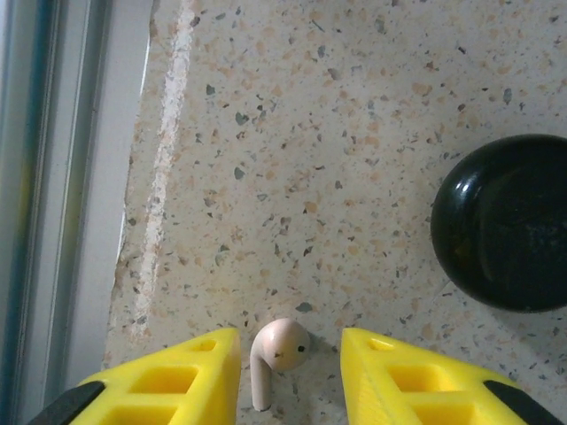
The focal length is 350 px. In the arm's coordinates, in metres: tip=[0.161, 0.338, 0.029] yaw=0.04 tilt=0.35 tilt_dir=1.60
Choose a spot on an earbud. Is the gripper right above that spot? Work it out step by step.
Earbud: at (280, 345)
Where the gripper would land: (289, 322)
Offset right in the image ≈ -0.003 m
Offset up in the image ≈ -0.006 m
Image right, in the arm's axes = (cos(yaw), sin(yaw)) = (cos(0.04), sin(0.04)) = (0.999, 0.040)
Image up, in the arm's axes = (-sin(yaw), cos(yaw)) = (-0.040, 0.999)
Move = offset right × image right + offset up × image up = -0.003 × (0.999, 0.040) + (-0.006) × (-0.040, 0.999) = (-0.003, -0.006) m
New position = tip + move = (0.161, 0.338) + (-0.003, -0.006) = (0.158, 0.332) m
Length of the move = √((-0.003)² + (-0.006)²) = 0.007 m
Lined up (within 0.02 m)? 0.007 < 0.02, so yes
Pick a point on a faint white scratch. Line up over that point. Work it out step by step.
Faint white scratch: at (175, 77)
Where the gripper would land: (289, 322)
Offset right in the image ≈ -0.034 m
Offset up in the image ≈ 0.074 m
Image right, in the arm's axes = (cos(yaw), sin(yaw)) = (cos(0.04), sin(0.04)) = (0.999, 0.040)
Image up, in the arm's axes = (-sin(yaw), cos(yaw)) = (-0.040, 0.999)
Move = offset right × image right + offset up × image up = -0.034 × (0.999, 0.040) + 0.074 × (-0.040, 0.999) = (-0.037, 0.073) m
New position = tip + move = (0.161, 0.338) + (-0.037, 0.073) = (0.124, 0.411) m
Length of the move = √((-0.037)² + 0.073²) = 0.082 m
Lined up already (within 0.02 m)? 0.082 ≥ 0.02, so no
